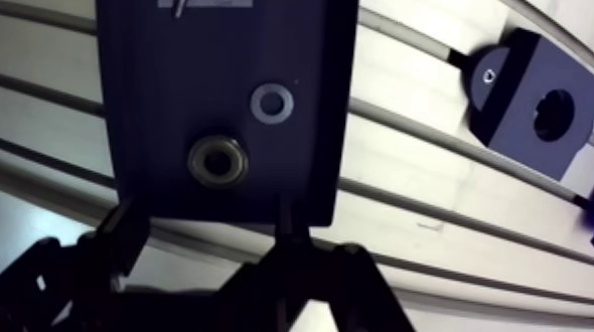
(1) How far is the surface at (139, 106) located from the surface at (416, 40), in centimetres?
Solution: Somewhere around 16.3 cm.
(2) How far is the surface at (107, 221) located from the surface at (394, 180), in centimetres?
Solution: Somewhere around 17.3 cm.
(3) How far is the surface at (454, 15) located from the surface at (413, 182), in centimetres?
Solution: Somewhere around 10.9 cm.
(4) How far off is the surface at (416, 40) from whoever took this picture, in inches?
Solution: Estimated at 8.2 in.
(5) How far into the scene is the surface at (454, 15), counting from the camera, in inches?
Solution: Its depth is about 7.7 in.
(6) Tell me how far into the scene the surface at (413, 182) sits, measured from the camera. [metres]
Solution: 0.244 m.
